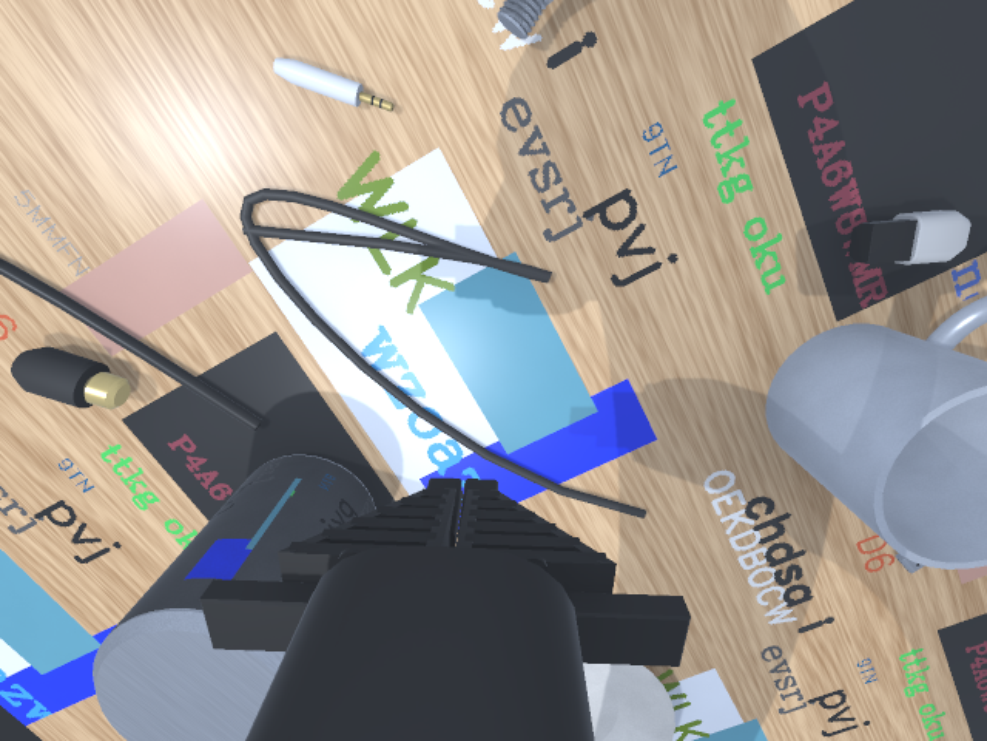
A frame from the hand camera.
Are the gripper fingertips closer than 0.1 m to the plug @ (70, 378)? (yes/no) no
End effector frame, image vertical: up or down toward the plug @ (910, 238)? up
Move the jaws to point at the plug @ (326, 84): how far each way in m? left 0.060 m, up 0.117 m
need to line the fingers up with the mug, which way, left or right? right
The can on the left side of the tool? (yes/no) yes
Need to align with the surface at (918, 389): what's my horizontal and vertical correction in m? right 0.157 m, up 0.014 m
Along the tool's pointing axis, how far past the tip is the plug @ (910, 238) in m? 0.095 m
